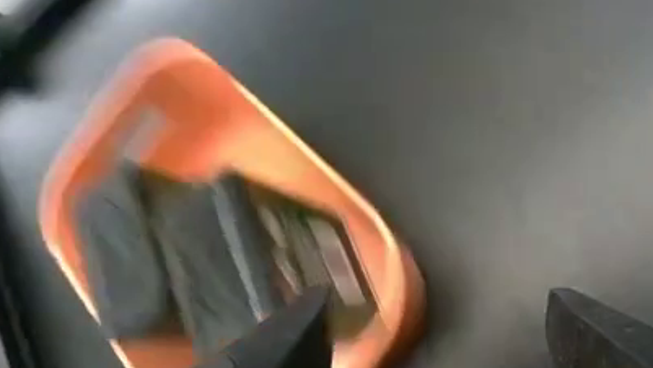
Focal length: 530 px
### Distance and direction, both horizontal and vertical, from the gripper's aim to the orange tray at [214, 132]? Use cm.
Adjust 8.8 cm left and 1.0 cm up.

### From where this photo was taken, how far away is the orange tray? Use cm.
Roughly 24.5 cm.

